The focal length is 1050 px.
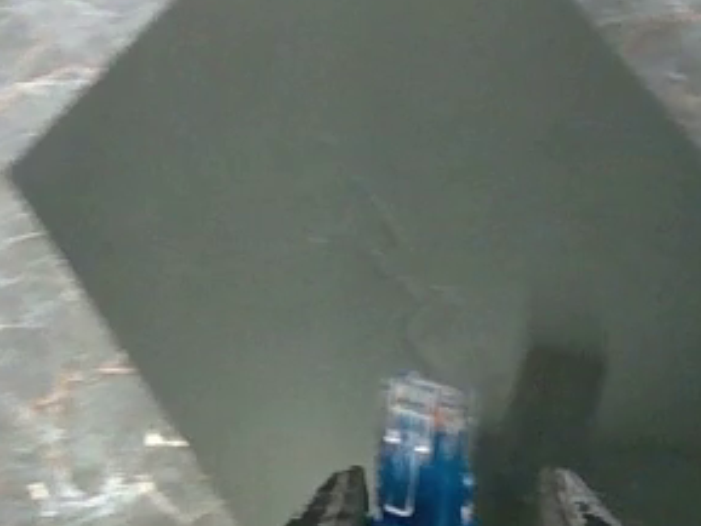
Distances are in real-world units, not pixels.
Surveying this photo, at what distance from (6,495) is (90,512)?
0.073ft

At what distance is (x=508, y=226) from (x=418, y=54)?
3.3cm

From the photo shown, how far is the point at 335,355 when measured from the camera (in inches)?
6.98

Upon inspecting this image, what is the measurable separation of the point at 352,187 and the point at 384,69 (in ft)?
0.07

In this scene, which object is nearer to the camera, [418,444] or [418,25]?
[418,444]

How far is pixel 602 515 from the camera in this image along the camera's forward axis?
4.63 inches

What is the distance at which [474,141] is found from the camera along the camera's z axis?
171mm

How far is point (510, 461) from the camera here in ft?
0.54

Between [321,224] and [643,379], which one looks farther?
[321,224]

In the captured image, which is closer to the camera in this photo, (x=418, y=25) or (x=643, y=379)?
(x=643, y=379)

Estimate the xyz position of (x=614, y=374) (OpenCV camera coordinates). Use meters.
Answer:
(0.041, 0.017, 0.158)

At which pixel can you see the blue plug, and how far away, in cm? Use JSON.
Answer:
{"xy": [425, 490], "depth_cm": 13.6}

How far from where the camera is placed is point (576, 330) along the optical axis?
0.16m

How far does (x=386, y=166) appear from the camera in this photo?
0.18 m

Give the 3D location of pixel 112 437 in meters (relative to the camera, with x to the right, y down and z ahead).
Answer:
(-0.049, 0.037, 0.223)

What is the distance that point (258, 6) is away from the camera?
0.620 feet

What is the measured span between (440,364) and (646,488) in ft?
0.13

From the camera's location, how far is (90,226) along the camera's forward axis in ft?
0.66
